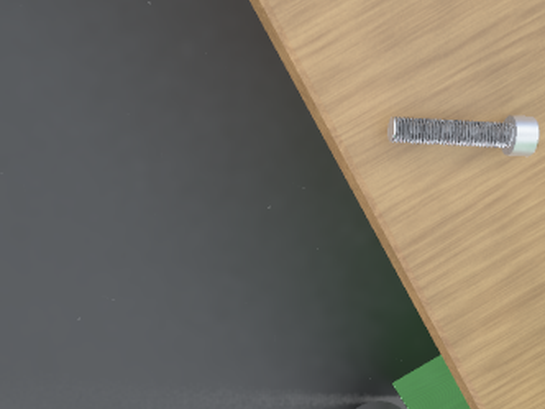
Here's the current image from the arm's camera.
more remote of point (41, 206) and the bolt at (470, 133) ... point (41, 206)
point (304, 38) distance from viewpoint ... 24.5 cm
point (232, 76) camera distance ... 84.6 cm
